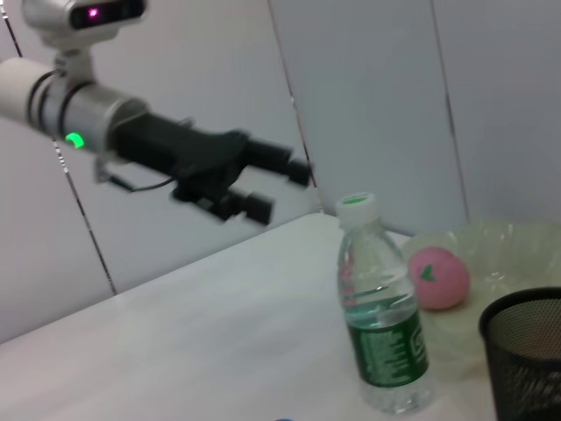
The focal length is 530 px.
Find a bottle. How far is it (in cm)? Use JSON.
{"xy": [377, 291], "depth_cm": 40.3}
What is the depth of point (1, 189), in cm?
76.8
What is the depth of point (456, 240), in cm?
61.1
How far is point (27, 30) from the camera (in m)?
0.747
